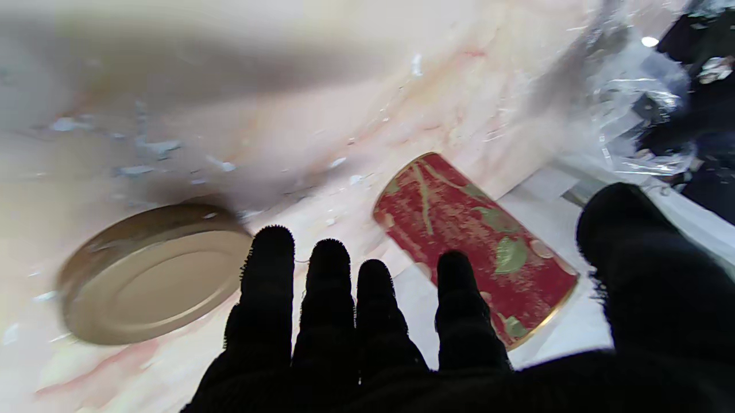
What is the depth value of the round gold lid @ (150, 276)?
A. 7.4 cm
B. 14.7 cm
B
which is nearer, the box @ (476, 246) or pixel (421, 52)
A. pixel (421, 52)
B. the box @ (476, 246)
A
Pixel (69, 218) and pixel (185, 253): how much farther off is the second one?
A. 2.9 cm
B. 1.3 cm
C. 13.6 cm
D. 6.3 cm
A
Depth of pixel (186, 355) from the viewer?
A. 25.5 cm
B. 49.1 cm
A
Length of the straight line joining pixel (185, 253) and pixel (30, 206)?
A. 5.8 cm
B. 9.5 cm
A
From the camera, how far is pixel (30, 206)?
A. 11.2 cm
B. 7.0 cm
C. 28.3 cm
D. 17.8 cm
A
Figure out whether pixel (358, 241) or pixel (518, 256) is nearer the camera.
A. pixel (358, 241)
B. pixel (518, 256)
B
